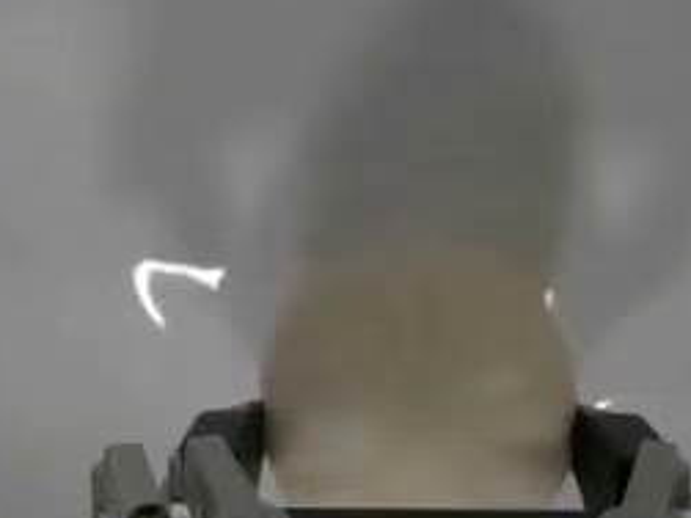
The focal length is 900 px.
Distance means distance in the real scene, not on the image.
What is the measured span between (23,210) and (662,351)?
181mm

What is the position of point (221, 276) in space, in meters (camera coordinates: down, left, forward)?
(0.005, 0.034, 0.251)

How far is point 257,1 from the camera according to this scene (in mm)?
235

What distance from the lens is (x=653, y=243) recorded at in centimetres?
24.8

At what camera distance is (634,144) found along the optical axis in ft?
0.80

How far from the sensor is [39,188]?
0.24m

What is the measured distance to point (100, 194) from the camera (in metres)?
0.25

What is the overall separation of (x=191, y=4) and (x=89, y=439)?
12.4 centimetres

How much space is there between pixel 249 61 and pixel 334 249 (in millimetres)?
55

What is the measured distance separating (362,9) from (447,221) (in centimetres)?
6.2

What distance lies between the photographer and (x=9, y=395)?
25.4 cm

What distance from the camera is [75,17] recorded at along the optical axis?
236 mm

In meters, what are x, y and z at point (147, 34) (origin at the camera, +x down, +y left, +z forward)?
(-0.059, 0.052, 0.237)

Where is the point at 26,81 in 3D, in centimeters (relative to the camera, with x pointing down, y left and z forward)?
(-4.7, 8.4, 23.9)

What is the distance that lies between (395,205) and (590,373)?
0.07m

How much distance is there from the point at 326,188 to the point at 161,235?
47 mm

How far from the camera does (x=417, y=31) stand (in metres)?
0.24

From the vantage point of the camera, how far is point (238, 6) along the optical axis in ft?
0.77
